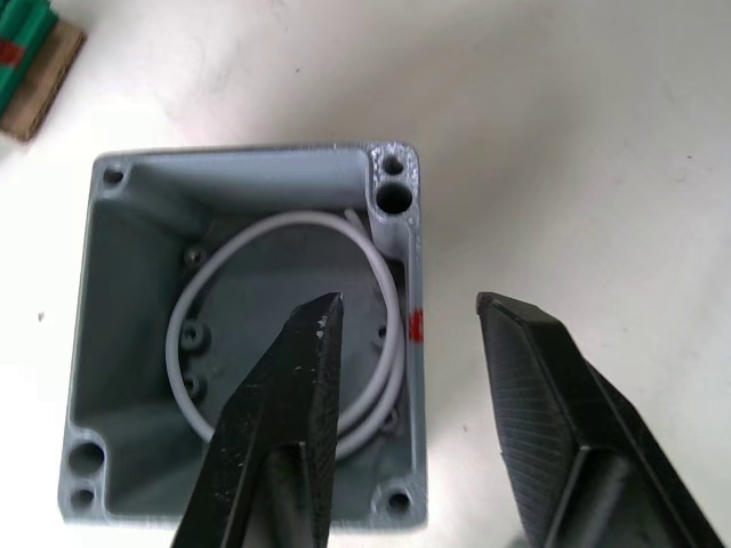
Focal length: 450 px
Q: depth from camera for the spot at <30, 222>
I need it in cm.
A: Depth: 14.6 centimetres.
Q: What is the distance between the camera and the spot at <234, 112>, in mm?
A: Its depth is about 147 millimetres.
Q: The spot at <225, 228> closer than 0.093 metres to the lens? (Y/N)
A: N
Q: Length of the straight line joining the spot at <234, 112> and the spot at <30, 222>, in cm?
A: ~7.6 centimetres
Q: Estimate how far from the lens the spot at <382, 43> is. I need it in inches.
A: Close to 5.7 inches.
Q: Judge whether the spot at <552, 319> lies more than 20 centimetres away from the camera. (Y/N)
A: N
